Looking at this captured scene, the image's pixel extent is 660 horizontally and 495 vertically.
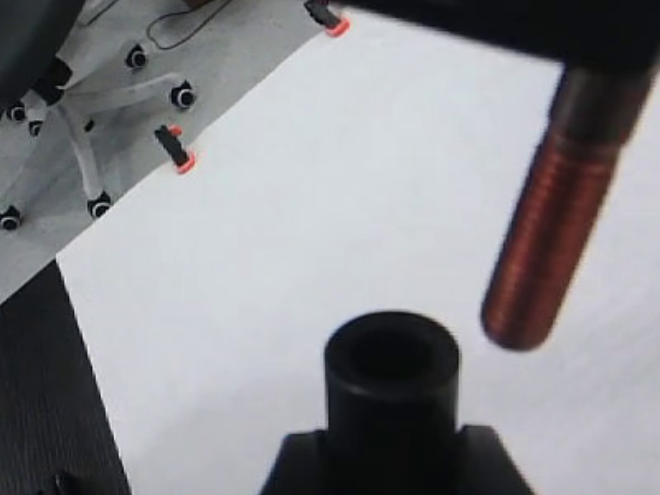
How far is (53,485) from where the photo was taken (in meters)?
0.53

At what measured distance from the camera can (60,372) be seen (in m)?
0.61

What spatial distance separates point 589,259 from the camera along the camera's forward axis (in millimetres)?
420

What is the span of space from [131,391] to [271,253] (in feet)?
0.43

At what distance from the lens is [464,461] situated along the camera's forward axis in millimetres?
104

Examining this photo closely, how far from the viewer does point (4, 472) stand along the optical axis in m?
0.59

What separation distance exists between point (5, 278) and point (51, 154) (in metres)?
0.43

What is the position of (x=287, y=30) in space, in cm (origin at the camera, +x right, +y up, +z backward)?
(-11.4, 59.2, -222.9)

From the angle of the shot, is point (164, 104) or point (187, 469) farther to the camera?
point (164, 104)

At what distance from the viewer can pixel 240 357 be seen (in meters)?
0.52

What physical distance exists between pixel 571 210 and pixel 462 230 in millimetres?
396

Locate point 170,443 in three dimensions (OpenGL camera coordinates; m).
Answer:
(-0.098, -0.121, -0.514)

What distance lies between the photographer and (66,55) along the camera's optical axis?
293.5 cm

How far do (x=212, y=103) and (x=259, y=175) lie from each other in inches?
66.06

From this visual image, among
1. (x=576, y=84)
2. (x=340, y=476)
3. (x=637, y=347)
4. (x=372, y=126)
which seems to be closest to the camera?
(x=576, y=84)

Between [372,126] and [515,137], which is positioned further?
[372,126]

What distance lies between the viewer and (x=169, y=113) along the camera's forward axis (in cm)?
233.4

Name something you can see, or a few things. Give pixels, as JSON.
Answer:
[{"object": "sleeve", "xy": [393, 373]}]
